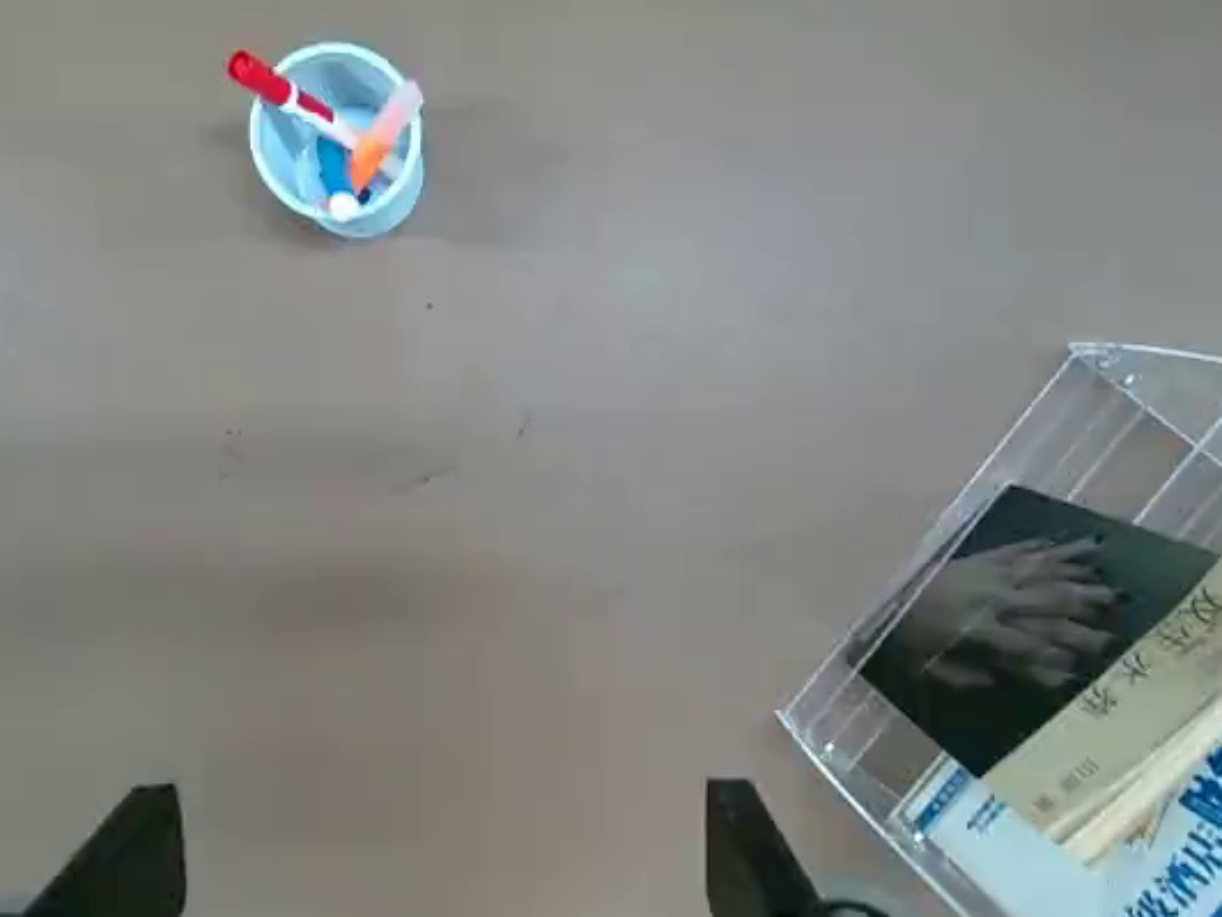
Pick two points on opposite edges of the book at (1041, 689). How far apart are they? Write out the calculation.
Actual span ≈ 16.2 cm
Opposite edges: (972, 771), (1169, 539)
Span in pixels = sqrt((1169 - 972)^2 + (771 - 539)^2) = 304 px
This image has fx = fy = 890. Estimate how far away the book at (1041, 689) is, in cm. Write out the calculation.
Distance from the camera = focal length * actual span / span in pixels = 890 * 16.2 / 304 = 47.4 cm
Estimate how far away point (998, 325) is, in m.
0.576
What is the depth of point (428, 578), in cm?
59.8
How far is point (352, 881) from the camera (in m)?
0.627
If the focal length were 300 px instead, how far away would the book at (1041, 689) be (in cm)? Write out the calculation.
Distance from the camera = focal length * actual span / span in pixels = 300 * 16.2 / 304 = 16.0 cm
